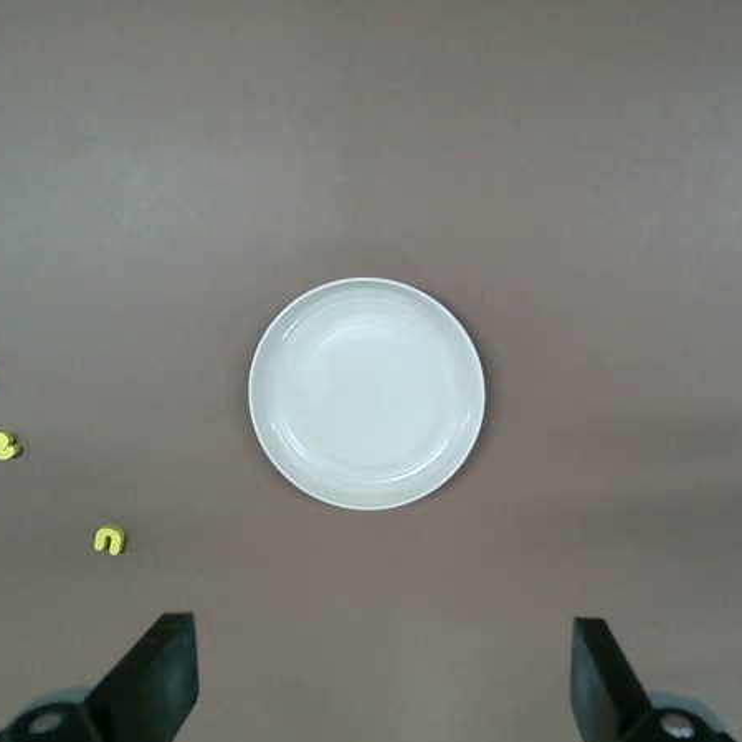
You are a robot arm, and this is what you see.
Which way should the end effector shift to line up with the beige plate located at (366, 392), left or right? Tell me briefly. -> My answer: left.
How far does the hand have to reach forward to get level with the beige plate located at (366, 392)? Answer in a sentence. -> I'd say 397 mm.
